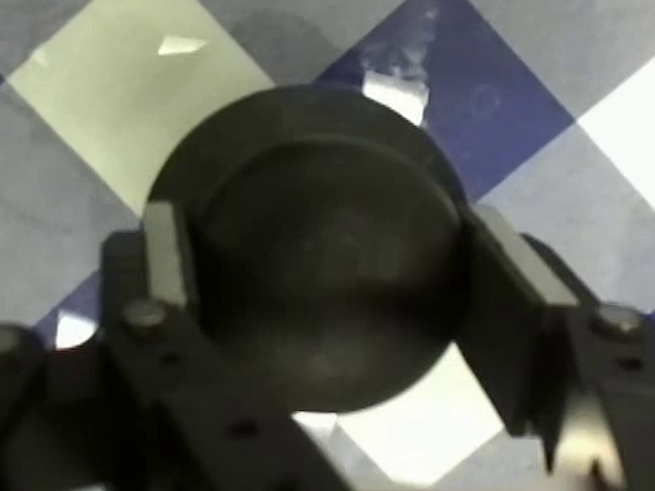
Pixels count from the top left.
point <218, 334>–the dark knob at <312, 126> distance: 38 mm
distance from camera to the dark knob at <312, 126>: 161 mm
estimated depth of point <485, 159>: 212 mm
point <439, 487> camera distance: 234 mm
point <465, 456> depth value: 232 mm
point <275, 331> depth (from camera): 156 mm
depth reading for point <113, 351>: 118 mm
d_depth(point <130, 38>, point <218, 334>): 38 mm
